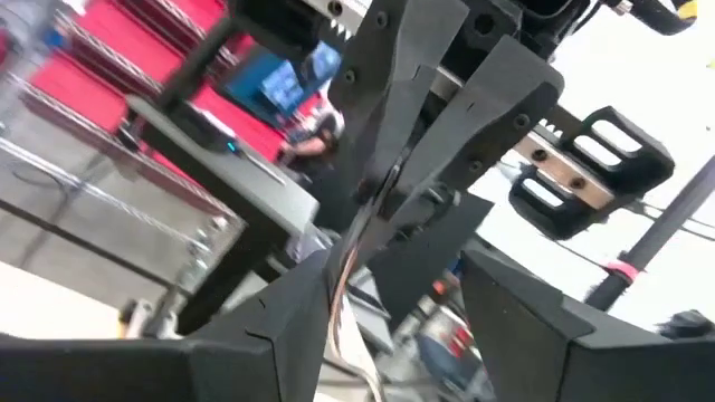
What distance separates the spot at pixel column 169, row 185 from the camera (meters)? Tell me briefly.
The camera is 2.16 m from the spot at pixel column 169, row 185.
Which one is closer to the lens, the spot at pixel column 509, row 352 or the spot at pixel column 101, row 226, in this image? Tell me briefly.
I'd say the spot at pixel column 509, row 352.
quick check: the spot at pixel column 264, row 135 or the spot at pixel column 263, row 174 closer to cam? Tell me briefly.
The spot at pixel column 263, row 174 sits closer.
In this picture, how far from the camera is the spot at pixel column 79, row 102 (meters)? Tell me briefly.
1.67 m or so.
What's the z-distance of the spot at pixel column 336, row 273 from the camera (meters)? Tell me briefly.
Around 0.10 m.
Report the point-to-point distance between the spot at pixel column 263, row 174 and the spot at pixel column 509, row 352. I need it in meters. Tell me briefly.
Looks like 0.99 m.
